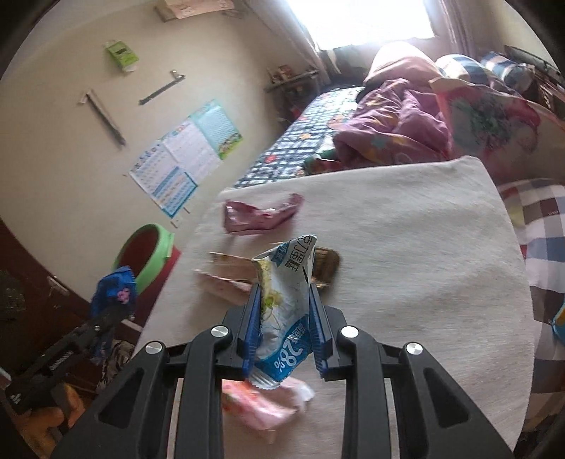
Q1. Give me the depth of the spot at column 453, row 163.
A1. 9.7 in or so.

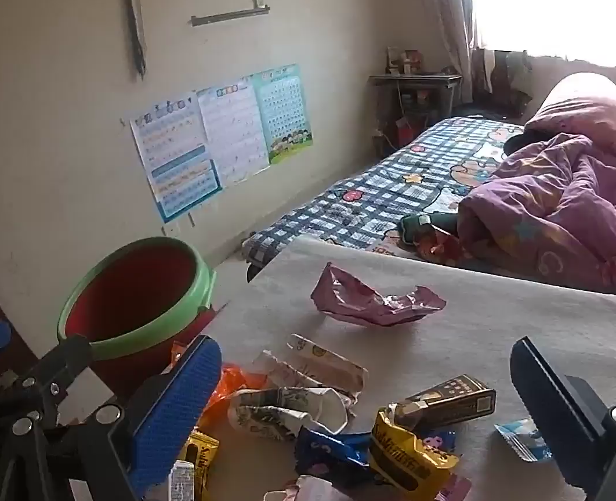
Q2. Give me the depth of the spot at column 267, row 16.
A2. 70.7 in or so.

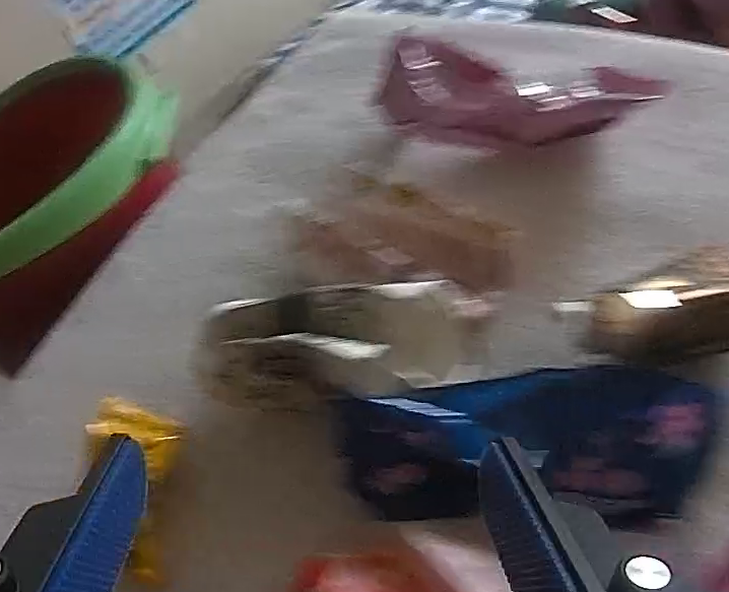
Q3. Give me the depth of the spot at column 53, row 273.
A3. 12.7 in or so.

